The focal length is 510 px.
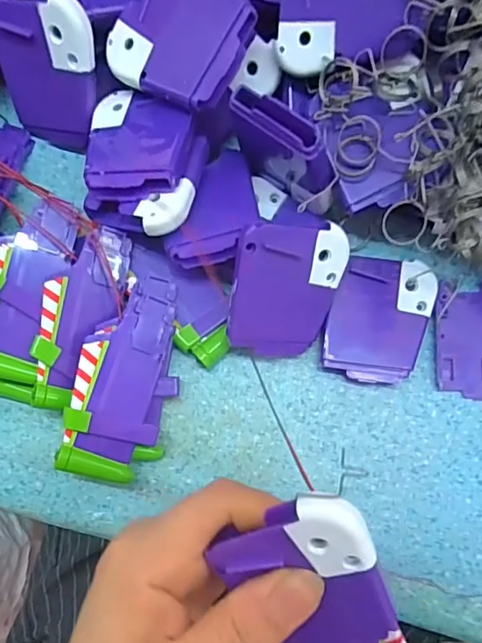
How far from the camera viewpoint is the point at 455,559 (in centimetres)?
24.5

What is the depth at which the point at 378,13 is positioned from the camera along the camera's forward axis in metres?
0.241

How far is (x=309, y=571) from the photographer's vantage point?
150 millimetres

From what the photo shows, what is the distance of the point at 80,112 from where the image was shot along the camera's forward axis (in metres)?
0.269

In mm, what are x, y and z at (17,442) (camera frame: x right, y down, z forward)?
(-117, 64, 256)

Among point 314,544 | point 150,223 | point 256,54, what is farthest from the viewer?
point 256,54

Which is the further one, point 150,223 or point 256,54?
point 256,54

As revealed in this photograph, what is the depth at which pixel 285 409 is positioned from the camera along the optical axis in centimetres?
26.2

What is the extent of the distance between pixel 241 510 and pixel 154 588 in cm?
3.8

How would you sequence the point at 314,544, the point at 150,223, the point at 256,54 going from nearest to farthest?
the point at 314,544 → the point at 150,223 → the point at 256,54

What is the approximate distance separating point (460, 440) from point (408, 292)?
0.260 ft

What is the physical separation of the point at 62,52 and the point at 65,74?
10mm

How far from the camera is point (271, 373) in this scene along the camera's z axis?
267 millimetres

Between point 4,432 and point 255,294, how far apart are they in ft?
0.488

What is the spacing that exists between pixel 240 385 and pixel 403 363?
8.1cm

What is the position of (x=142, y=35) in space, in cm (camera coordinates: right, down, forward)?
(-4.5, -12.4, 25.5)

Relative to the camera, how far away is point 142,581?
15.0cm

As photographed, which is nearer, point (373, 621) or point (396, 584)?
point (373, 621)

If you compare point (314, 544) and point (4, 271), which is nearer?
point (314, 544)

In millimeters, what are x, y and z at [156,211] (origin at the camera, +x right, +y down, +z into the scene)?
(-38, -47, 240)

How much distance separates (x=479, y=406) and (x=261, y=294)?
0.414ft

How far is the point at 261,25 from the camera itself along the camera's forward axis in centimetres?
25.8

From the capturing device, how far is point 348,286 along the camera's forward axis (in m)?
0.264
